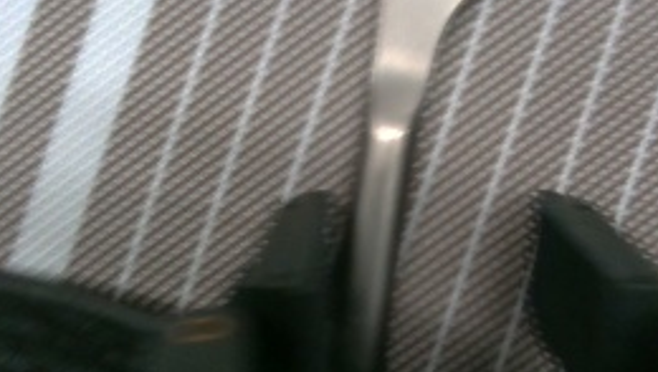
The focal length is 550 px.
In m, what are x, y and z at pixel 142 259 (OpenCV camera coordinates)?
(-0.039, 0.015, 0.119)

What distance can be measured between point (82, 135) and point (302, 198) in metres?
0.047

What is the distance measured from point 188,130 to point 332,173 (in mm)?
31

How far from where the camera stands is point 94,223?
0.119 metres

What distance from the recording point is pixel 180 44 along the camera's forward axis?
11.5cm

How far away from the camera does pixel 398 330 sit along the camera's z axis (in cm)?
11.8

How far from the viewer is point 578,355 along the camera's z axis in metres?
0.075

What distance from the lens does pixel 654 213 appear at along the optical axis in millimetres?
115

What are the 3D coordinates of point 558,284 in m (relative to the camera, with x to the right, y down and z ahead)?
(0.035, 0.015, 0.082)

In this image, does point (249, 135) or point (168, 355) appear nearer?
point (168, 355)

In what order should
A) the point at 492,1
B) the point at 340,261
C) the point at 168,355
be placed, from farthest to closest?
the point at 492,1
the point at 340,261
the point at 168,355

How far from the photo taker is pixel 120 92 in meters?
0.116

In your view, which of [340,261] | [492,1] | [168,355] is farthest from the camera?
[492,1]

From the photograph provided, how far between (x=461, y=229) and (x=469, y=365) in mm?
30

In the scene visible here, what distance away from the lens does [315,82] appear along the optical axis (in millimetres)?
117

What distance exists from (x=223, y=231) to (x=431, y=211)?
0.044 metres

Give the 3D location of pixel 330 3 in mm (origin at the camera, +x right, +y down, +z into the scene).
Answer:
(1, -38, 116)

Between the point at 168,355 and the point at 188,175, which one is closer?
the point at 168,355

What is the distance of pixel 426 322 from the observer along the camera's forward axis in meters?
0.118

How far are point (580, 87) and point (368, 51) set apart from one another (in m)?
0.047

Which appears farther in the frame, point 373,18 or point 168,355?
point 373,18

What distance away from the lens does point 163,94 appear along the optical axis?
0.378ft

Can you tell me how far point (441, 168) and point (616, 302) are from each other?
2.21 inches
